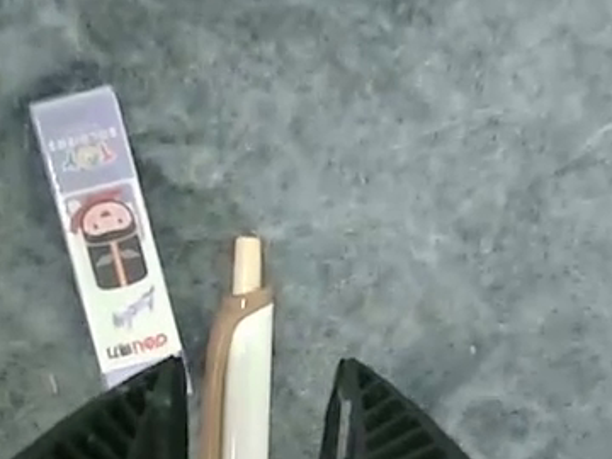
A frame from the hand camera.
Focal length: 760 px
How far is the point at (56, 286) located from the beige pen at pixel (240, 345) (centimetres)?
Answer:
3.9
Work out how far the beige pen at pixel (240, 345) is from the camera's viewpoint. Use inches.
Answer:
6.0
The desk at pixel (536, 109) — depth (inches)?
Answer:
6.8
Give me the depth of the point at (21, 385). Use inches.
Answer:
5.9
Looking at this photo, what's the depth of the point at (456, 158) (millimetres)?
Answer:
170
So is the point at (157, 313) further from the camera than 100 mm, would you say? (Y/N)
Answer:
Y
